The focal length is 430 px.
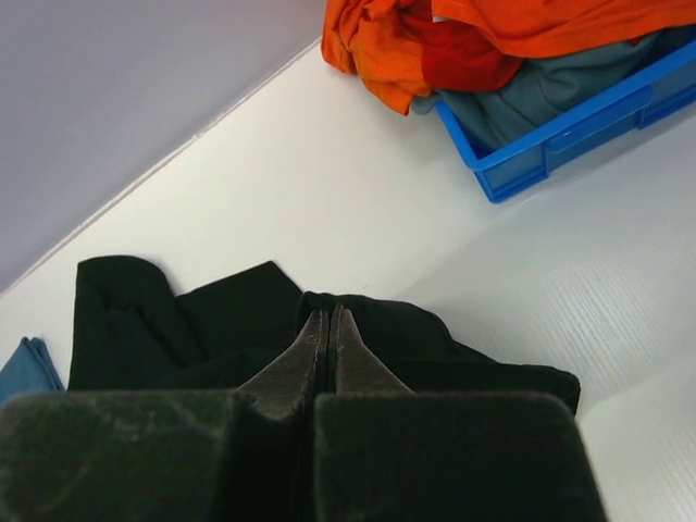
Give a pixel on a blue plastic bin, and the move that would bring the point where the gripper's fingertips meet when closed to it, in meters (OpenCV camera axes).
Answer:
(566, 131), offset (0.167, -0.119, 0.169)

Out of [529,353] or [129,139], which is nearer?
[529,353]

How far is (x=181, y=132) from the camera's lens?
642 millimetres

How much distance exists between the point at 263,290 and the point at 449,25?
12.98 inches

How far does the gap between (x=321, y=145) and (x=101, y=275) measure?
0.401 metres

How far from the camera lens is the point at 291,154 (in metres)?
0.541

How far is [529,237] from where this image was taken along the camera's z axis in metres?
0.383

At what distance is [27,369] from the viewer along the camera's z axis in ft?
2.105

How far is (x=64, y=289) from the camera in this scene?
27.50 inches

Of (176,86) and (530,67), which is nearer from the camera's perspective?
(530,67)

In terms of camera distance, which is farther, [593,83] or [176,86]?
[176,86]

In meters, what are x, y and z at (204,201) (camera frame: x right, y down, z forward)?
(-0.204, -0.086, 0.594)

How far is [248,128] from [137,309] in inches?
11.45

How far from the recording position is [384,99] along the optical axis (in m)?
0.388

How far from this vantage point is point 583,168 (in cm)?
37.7

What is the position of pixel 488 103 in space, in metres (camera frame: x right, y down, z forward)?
(0.113, -0.131, 0.349)

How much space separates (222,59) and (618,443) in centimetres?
60.4

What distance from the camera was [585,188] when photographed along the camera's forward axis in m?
0.372
